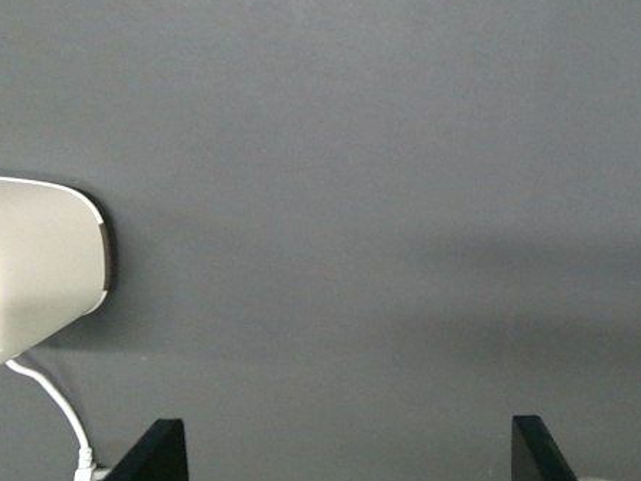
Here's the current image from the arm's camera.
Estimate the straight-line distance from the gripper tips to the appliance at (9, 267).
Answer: Around 14.9 inches
